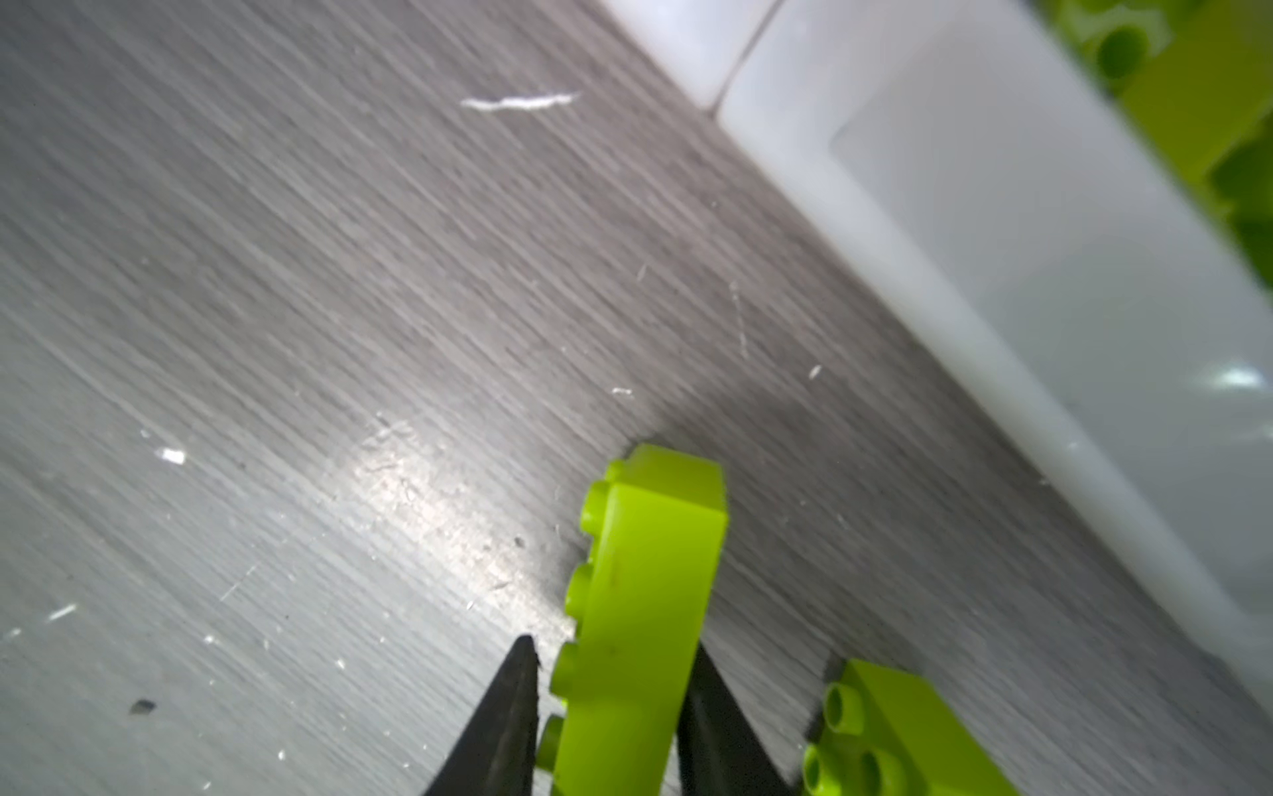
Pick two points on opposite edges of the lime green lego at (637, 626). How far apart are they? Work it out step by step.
Physical size ≈ 2.3 cm
Opposite edges: (565, 611), (697, 640)
Apparent size = √((697 - 565)² + (640 - 611)²) = 135 px
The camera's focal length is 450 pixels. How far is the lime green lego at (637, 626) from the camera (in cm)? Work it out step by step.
Distance = focal length · physical size / apparent size = 450 · 2.3 / 135 = 7.7 cm
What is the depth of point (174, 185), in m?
0.10
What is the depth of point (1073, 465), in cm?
6.8
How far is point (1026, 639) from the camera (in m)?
0.10
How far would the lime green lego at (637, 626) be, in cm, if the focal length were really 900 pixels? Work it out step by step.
Distance = focal length · physical size / apparent size = 900 · 2.3 / 135 = 15.3 cm
